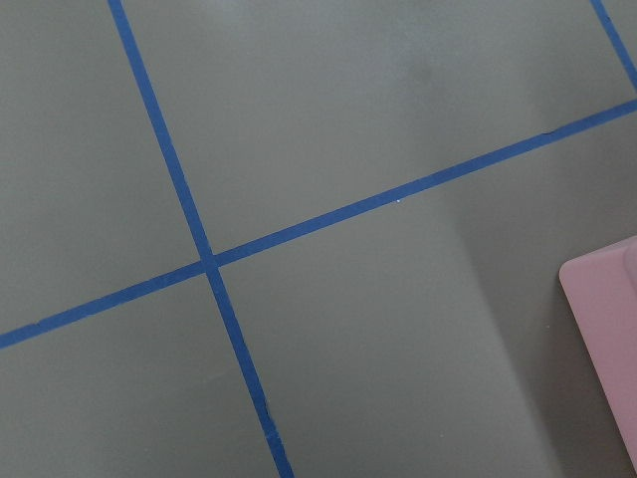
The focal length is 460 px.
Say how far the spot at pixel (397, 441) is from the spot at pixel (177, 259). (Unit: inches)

The distance is about 9 in.

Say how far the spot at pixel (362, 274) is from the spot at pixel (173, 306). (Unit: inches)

The distance is about 6 in.

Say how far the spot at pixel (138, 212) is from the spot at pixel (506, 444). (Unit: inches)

The distance is about 13 in.

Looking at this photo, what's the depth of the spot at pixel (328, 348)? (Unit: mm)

I'd say 362 mm.

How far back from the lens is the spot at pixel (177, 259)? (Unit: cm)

Roughly 36 cm.

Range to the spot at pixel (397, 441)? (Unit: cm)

It's roughly 36 cm from the lens.

